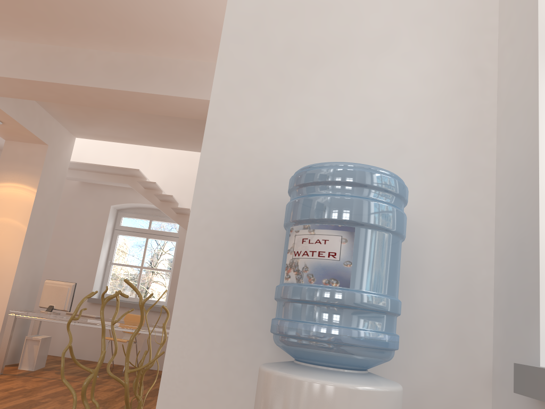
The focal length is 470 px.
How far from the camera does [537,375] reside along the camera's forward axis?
1.21 metres

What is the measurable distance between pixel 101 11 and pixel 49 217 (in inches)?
151

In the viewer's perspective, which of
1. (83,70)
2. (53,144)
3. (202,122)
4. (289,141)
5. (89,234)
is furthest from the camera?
(89,234)

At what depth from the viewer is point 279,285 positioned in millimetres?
1383

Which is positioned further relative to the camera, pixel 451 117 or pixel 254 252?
pixel 451 117

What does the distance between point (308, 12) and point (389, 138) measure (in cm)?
64

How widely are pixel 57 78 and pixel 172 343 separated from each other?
12.7 ft

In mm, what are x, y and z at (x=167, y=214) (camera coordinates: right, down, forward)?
(-1705, 160, 7655)

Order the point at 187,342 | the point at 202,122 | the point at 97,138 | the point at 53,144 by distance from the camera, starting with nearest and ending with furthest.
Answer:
the point at 187,342, the point at 202,122, the point at 53,144, the point at 97,138

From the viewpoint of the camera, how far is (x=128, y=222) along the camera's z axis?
10.5 metres

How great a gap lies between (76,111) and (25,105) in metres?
0.61

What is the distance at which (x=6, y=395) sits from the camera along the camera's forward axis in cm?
455

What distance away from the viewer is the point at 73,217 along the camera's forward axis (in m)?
8.36

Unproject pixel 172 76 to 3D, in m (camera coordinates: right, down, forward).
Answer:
(-0.98, -1.25, 4.61)

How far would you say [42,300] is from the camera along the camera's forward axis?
6.26 metres

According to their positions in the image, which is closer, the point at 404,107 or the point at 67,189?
the point at 404,107

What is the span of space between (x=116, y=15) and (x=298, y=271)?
3.60 metres

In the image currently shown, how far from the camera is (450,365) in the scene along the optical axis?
162 centimetres

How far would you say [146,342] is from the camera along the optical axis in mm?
7823

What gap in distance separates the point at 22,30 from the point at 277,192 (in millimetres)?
3991

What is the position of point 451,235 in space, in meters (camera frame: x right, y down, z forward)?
(0.65, 0.11, 1.72)

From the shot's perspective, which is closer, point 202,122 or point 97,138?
point 202,122

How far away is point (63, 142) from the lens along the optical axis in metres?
7.03
